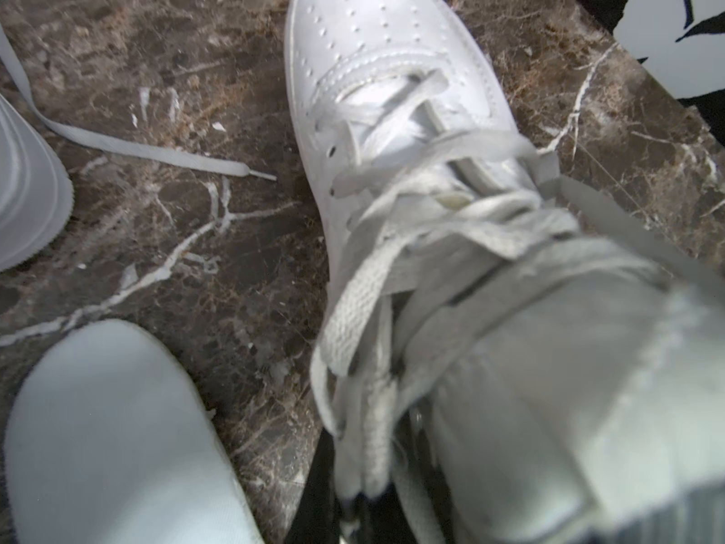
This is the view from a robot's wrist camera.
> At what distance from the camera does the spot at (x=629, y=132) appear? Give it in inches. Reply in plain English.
The spot at (x=629, y=132) lies at roughly 11.3 in from the camera.
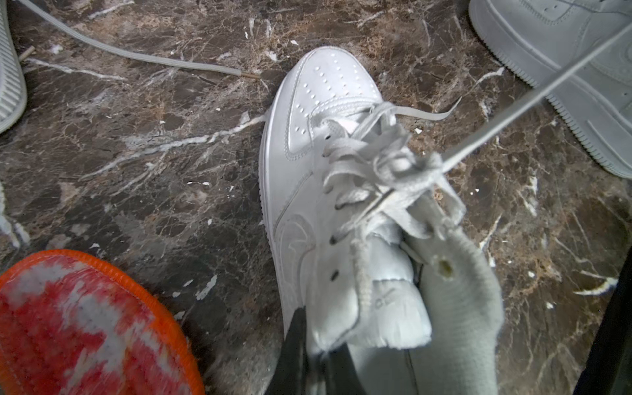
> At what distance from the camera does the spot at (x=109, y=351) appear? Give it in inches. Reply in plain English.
The spot at (x=109, y=351) lies at roughly 5.2 in from the camera.
